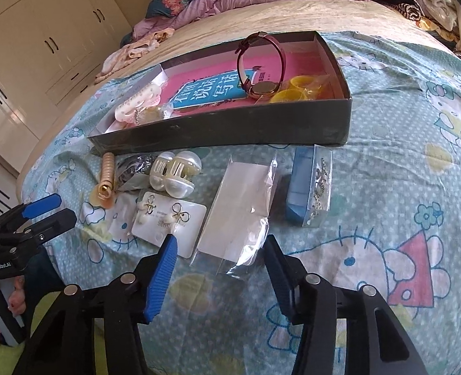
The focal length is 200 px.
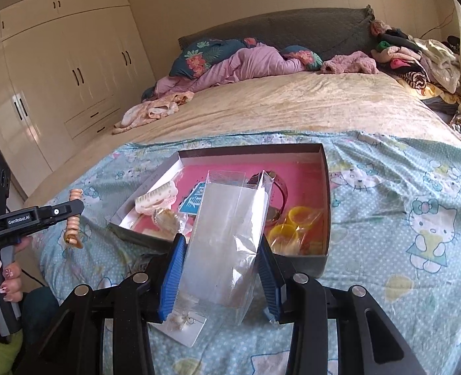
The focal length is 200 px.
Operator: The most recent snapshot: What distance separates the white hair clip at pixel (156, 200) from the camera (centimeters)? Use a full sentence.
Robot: The white hair clip at pixel (156, 200) sits 30.3 cm from the camera.
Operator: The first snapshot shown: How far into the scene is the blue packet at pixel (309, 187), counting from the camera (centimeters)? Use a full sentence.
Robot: The picture puts the blue packet at pixel (309, 187) at a depth of 10.9 cm.
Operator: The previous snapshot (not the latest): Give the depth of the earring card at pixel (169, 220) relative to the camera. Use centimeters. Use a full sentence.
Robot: The camera depth at the earring card at pixel (169, 220) is 14.3 cm.
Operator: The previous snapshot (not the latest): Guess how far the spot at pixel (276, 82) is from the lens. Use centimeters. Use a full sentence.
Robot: The spot at pixel (276, 82) lies at roughly 21.0 cm from the camera.
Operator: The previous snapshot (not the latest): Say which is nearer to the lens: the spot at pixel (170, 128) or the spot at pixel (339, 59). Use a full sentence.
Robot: From the camera's viewpoint, the closer of the spot at pixel (170, 128) and the spot at pixel (339, 59) is the spot at pixel (170, 128).
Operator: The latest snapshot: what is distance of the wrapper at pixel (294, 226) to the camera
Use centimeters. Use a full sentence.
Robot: The distance from the camera to the wrapper at pixel (294, 226) is 22.0 cm.
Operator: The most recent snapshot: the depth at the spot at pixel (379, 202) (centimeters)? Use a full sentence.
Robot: The depth of the spot at pixel (379, 202) is 22.8 cm.
